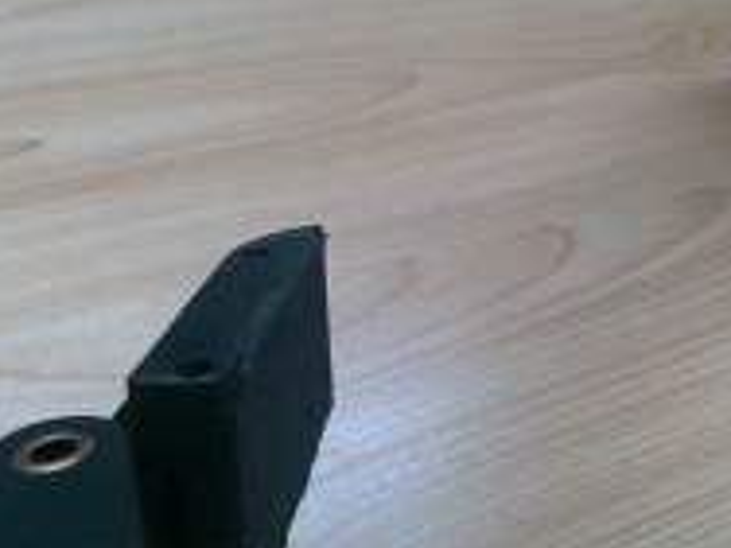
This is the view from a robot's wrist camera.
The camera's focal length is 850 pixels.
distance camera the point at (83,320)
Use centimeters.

approximately 18.5 centimeters

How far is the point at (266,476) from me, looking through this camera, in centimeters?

approximately 7.7 centimeters

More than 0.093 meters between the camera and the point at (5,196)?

yes

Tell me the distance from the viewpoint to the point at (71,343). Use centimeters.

approximately 18.2 centimeters

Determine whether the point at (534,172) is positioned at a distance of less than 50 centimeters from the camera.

yes

